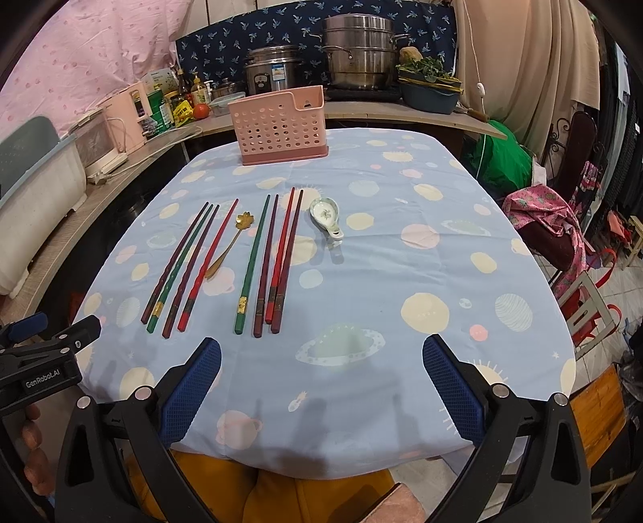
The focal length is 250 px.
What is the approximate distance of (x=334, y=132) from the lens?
583 mm

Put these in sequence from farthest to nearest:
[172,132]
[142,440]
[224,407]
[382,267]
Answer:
1. [172,132]
2. [382,267]
3. [224,407]
4. [142,440]

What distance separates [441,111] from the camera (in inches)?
25.97

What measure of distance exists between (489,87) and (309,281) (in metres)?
1.264

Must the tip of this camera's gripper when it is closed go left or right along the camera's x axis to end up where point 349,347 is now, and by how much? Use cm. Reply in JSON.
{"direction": "right", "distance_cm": 2.1}

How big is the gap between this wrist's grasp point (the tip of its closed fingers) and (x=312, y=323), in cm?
9.5

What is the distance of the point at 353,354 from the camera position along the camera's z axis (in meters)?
0.199

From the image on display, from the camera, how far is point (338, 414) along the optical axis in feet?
0.544

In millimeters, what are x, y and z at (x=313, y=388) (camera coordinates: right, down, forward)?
(-8, 93, 182)

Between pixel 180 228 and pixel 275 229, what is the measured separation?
0.171m

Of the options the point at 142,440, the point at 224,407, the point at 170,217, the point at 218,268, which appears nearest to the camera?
the point at 142,440

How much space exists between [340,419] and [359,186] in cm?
32.3

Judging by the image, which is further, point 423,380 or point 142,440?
point 423,380

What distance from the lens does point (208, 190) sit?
0.425 metres

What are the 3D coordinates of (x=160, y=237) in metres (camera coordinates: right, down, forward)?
(-0.268, -0.055, 0.344)

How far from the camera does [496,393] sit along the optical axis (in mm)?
62

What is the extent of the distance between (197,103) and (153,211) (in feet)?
2.840

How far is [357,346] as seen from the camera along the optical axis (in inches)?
8.02

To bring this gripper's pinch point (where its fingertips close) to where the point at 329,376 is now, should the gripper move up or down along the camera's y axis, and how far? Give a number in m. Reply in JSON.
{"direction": "down", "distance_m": 0.049}

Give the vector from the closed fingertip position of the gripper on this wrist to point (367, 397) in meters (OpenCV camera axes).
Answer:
(0.033, 0.062, 0.044)

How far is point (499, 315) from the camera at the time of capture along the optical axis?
8.00 inches

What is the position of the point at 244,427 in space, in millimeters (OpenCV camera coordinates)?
(-62, 124, 161)

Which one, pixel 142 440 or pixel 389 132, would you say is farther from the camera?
pixel 389 132

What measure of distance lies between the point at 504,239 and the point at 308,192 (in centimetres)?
29.9

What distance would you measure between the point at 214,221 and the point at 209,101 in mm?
1012

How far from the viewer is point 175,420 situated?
0.206 feet
